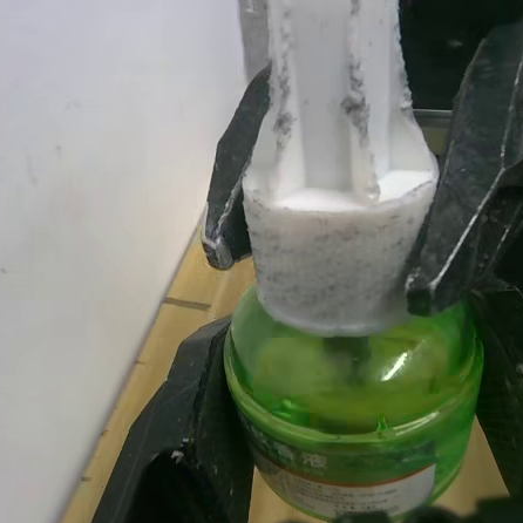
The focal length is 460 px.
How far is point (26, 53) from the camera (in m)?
0.258
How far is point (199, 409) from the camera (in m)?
0.065
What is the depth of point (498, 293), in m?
0.076
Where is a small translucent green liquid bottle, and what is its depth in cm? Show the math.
Pixel: (358, 422)
Edges: (235, 400), (472, 416)
Size in the image = √((472 - 235)² + (416 - 400)²) = 238 px
True size ≈ 3.6 cm
Distance = focal length · true size / size in the image = 460 · 3.6 / 238 = 7.0 cm
